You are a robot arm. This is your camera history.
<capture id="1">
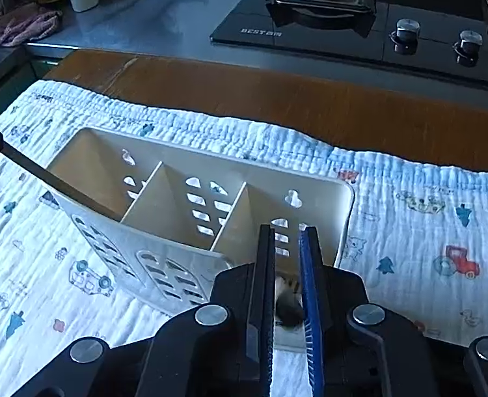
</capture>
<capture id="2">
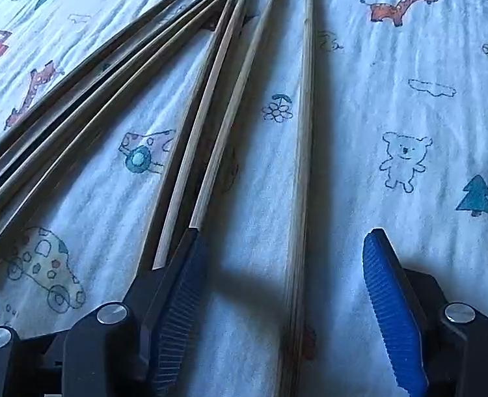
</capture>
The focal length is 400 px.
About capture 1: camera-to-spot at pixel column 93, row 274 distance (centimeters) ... 35.7
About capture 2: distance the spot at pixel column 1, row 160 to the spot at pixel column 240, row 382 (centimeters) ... 15.5
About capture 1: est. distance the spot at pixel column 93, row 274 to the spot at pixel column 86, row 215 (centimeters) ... 14.5
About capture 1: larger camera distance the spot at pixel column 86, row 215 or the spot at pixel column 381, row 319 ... spot at pixel column 86, row 215
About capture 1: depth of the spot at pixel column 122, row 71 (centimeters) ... 57.1
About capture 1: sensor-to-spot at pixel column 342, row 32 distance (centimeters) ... 60.3
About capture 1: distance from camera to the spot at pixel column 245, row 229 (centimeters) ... 25.3
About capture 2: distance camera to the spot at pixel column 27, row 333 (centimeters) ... 13.1
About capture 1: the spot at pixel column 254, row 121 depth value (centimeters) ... 47.1
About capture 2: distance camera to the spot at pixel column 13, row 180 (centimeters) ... 16.3
